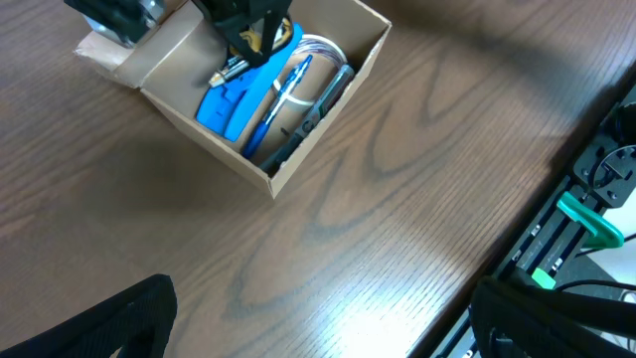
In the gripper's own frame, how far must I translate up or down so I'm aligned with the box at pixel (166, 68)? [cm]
3.7 centimetres up
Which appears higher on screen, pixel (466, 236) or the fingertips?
pixel (466, 236)
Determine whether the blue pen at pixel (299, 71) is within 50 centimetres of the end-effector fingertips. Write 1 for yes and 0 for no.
1
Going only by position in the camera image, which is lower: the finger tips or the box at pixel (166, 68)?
the finger tips
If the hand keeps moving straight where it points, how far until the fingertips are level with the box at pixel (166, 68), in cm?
22.0 centimetres
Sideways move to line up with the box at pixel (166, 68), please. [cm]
13.2 centimetres to the left
